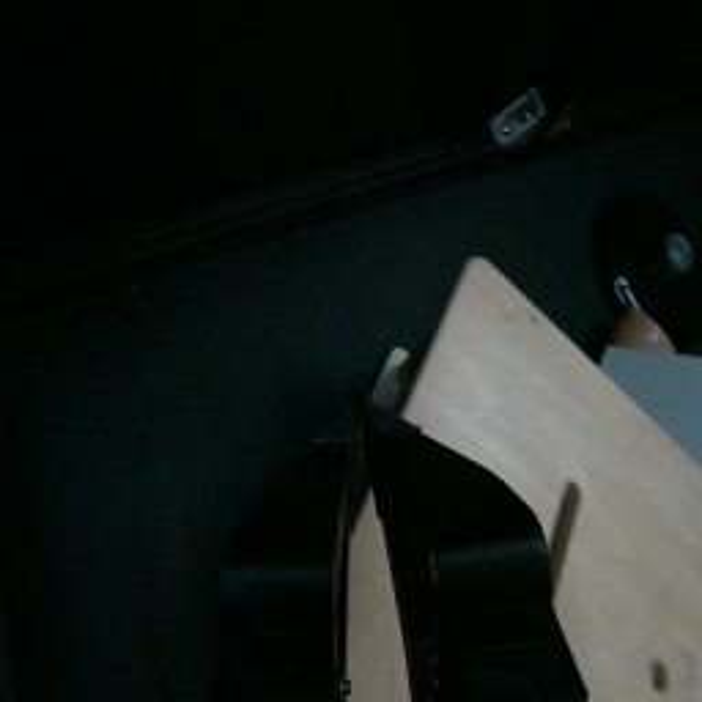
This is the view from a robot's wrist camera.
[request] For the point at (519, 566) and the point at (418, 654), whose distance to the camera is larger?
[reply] the point at (418, 654)
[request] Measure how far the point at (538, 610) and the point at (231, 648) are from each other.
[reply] about 2.0 inches
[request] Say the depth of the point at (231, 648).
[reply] about 2.7 inches
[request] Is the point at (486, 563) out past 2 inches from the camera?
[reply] yes
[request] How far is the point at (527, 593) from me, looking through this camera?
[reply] about 2.8 inches
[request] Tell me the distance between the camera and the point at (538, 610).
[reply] about 2.8 inches
